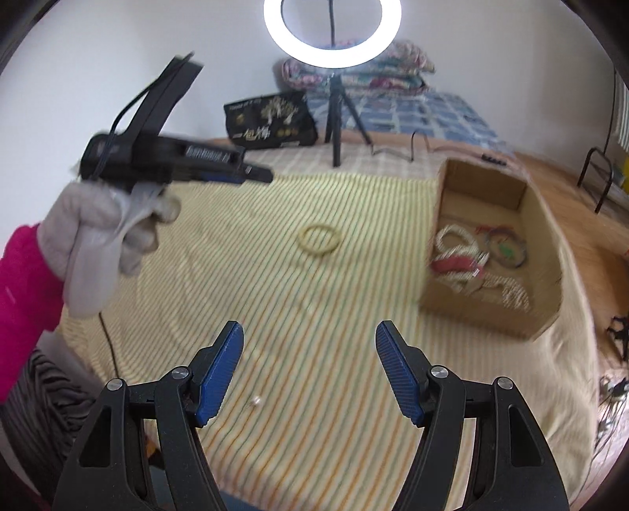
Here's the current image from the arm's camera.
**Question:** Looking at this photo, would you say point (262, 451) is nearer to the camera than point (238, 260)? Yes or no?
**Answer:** Yes

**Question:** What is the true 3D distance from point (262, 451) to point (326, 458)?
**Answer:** A string stretched from point (262, 451) to point (326, 458) would measure 59mm.

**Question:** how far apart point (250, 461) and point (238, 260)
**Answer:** The Euclidean distance from point (250, 461) to point (238, 260) measures 252mm.

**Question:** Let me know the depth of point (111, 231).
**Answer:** The camera is separated from point (111, 231) by 135mm.

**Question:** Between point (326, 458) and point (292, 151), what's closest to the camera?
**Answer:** In the comparison between point (326, 458) and point (292, 151), the closer to the camera is point (326, 458).

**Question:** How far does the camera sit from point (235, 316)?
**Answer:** Point (235, 316) is at a depth of 270mm.

